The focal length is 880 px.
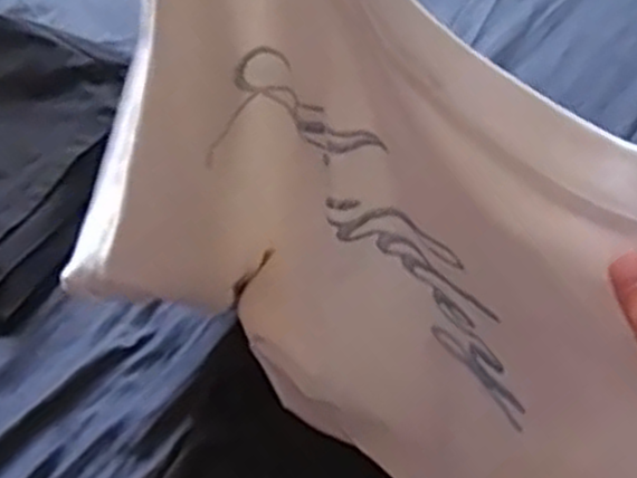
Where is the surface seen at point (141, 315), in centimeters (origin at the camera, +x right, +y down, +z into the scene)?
(-12.7, 5.5, 66.3)

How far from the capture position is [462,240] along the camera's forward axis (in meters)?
0.445

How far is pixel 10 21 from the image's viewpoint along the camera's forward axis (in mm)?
774

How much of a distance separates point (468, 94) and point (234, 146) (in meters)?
0.208

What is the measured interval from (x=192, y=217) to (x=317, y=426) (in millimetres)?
171

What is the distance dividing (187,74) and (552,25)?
0.461 m

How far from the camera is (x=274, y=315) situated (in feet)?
1.823

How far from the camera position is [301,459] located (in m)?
0.579

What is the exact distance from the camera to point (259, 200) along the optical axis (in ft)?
1.799

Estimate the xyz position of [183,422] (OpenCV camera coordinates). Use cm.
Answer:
(-8.8, 12.2, 60.7)

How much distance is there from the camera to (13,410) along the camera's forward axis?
24.69 inches

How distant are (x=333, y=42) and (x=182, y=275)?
22.2 centimetres

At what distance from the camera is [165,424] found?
0.608 metres

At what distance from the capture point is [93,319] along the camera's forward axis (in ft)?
2.175

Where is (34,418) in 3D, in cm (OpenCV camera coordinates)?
(-18.7, 11.9, 61.8)

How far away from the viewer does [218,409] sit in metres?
0.591
